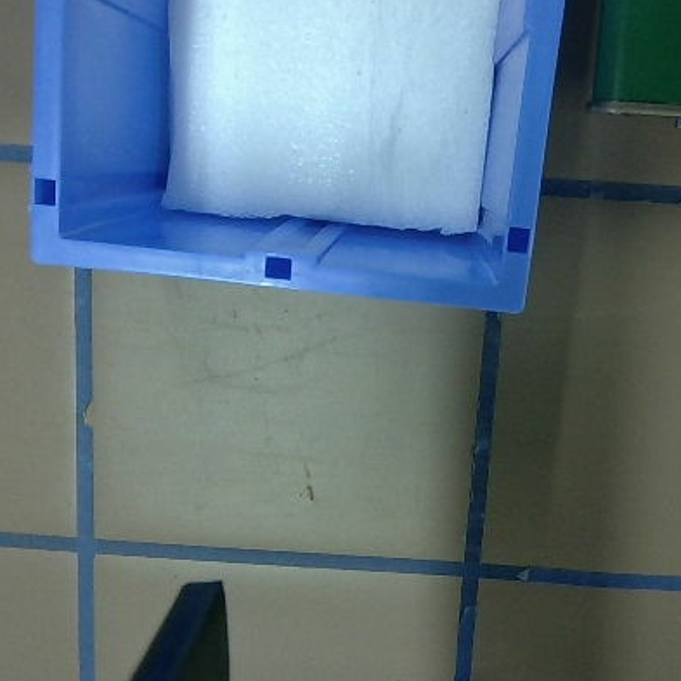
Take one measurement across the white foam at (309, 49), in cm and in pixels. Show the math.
Real span ≈ 16.2 cm
Edges: (171, 38), (492, 64)
Apparent span = √((492 − 171)² + (64 − 38)²) = 322 px
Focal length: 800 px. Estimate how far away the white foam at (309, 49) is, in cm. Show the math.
Depth = focal length × real span ÷ apparent span = 800 × 16.2 ÷ 322 = 40.2 cm
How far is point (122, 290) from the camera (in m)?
0.46
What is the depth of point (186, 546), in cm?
49.4
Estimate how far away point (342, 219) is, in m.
0.42
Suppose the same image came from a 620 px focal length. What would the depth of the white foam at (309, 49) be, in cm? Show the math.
Depth = focal length × real span ÷ apparent span = 620 × 16.2 ÷ 322 = 31.2 cm
